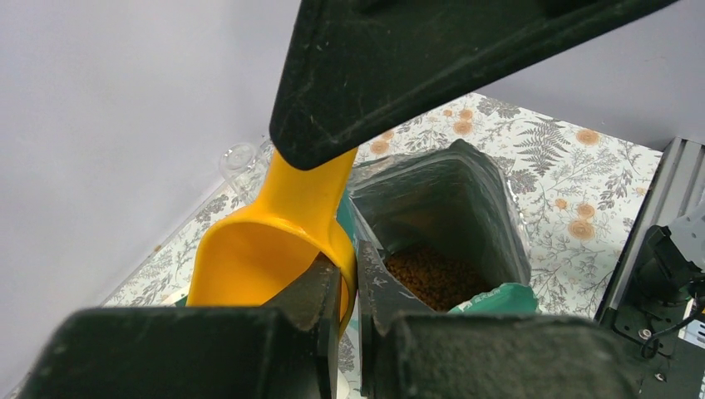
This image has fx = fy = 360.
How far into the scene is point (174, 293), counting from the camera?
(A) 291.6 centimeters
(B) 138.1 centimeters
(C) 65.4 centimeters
(C)
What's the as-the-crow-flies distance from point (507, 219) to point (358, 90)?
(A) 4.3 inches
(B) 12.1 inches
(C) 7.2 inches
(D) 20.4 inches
(C)
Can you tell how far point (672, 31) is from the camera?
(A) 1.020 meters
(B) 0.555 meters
(B)
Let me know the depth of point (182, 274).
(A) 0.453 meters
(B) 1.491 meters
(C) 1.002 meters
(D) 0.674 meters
(D)
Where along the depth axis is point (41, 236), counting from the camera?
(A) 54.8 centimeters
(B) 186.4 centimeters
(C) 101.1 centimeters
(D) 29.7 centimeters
(A)
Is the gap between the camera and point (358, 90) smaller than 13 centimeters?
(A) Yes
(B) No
(A)
